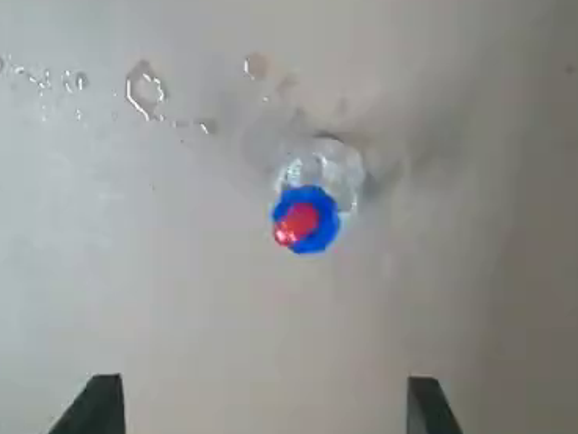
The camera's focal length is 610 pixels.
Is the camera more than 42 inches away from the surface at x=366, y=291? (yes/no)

no

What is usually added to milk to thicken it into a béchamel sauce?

A roux of butter and flour

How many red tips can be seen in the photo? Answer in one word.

One

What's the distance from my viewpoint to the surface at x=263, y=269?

about 17.5 inches

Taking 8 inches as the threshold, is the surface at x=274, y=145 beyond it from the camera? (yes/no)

yes

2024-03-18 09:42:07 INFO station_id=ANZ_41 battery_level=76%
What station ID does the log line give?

ANZ_41

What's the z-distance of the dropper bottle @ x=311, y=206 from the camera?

about 12.3 inches

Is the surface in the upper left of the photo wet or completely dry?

Wet in spots

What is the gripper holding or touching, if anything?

The gripper isn't holding or touching anything.

